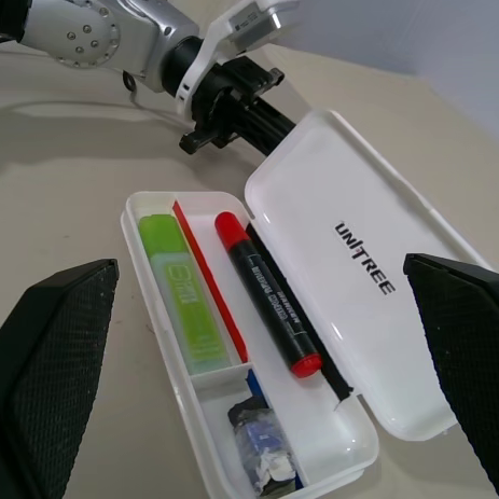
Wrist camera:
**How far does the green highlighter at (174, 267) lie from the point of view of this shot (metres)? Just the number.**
0.252

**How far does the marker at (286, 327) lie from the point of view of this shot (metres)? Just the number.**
0.236

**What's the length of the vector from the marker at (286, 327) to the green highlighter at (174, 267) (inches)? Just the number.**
2.9

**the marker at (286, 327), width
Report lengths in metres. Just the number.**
0.017

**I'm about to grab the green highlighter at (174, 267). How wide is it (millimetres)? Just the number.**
24

